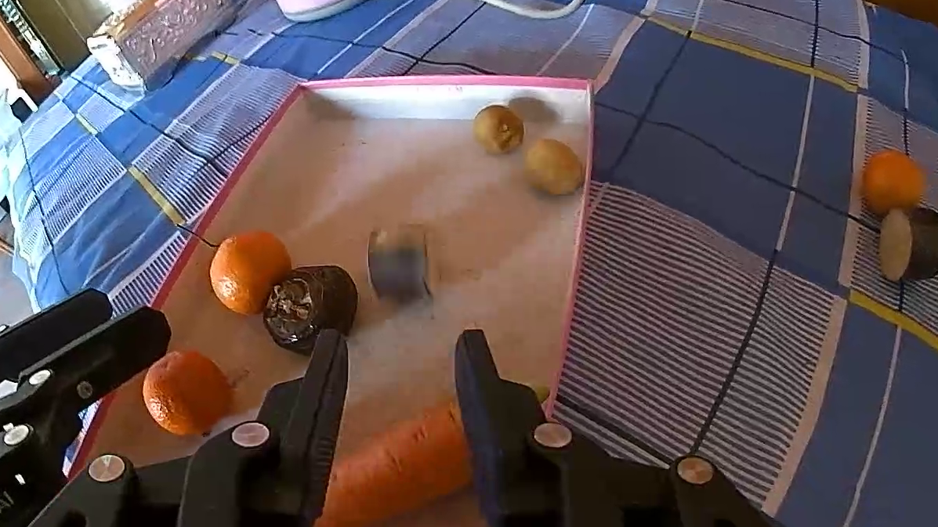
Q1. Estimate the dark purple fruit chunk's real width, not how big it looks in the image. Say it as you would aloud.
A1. Twenty-six millimetres.

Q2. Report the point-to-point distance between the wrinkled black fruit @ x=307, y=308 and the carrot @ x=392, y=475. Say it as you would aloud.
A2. Eighty-one millimetres.

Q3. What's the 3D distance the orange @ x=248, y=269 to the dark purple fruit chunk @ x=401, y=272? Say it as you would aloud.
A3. Sixty-nine millimetres.

